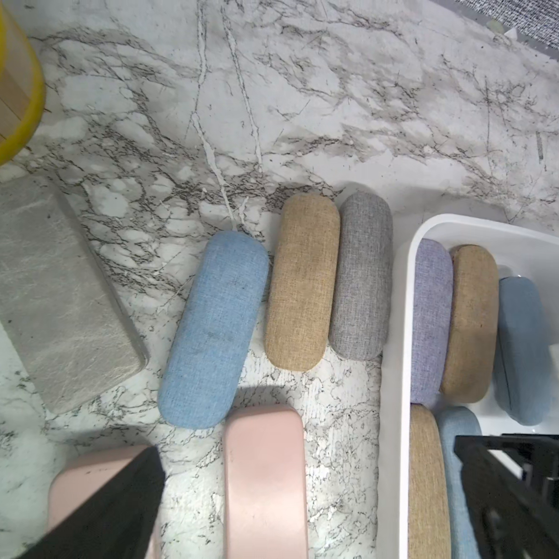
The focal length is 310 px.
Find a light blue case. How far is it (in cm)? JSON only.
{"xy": [211, 344], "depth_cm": 25.2}
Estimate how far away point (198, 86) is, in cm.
30.5
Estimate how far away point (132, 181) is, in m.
0.28
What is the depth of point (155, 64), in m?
0.29
